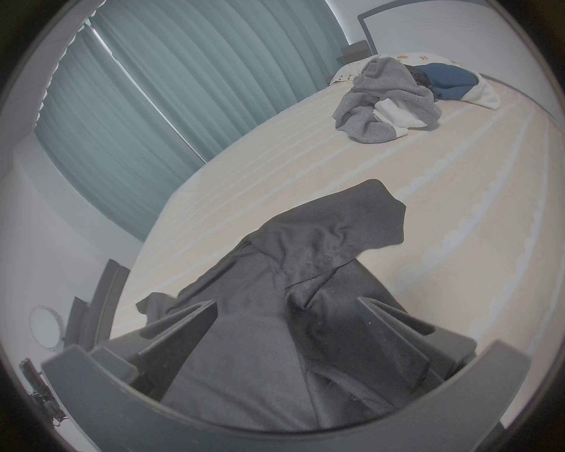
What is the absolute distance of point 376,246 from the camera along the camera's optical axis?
0.421ft

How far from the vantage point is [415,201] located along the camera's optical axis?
13.5cm

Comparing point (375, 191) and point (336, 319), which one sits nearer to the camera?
point (336, 319)

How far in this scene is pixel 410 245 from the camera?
11.7 centimetres

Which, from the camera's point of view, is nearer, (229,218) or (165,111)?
(229,218)

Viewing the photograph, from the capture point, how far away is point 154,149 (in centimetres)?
106.8

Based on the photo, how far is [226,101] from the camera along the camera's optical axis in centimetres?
98.4

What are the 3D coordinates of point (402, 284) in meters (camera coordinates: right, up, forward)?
(0.102, -0.049, 0.104)

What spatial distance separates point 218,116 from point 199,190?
0.895m

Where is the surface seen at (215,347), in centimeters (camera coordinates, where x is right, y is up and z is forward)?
(-7.9, -14.3, 14.3)

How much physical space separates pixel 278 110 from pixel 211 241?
1326mm

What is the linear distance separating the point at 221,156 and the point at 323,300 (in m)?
0.998

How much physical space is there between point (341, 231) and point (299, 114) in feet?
2.185

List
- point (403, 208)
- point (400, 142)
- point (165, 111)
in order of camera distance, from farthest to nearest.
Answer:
1. point (165, 111)
2. point (400, 142)
3. point (403, 208)

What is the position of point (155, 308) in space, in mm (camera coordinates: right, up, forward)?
(-260, -169, 232)

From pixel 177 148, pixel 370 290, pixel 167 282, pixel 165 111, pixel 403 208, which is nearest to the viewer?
pixel 370 290

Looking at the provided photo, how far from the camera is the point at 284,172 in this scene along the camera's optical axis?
310 mm

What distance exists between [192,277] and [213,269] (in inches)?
3.13

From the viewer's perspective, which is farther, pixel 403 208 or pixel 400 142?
pixel 400 142

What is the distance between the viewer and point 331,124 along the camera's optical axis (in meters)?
0.355

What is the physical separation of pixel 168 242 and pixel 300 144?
51.4cm

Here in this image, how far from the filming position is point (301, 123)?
1.556 ft

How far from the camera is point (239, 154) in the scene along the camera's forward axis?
1.995 feet
